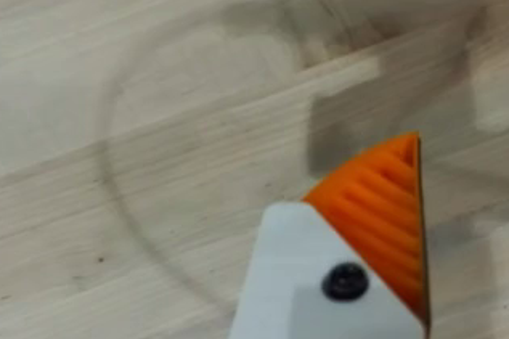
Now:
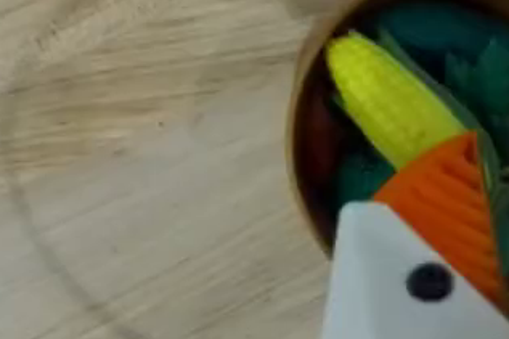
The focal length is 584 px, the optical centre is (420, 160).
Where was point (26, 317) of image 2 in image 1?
out of view
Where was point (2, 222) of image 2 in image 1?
out of view
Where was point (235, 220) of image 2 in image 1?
out of view
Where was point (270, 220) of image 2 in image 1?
out of view
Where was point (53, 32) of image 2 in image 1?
out of view
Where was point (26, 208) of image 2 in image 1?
out of view
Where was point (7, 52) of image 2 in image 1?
out of view
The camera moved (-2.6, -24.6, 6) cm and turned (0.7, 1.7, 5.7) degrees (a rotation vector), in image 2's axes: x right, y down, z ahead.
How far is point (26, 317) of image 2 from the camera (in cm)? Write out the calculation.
Match in image 1: out of view, so can't triangulate
Depth ≈ 30.0 cm
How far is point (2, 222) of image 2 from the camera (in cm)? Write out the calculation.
Match in image 1: out of view, so can't triangulate
Depth ≈ 29.3 cm
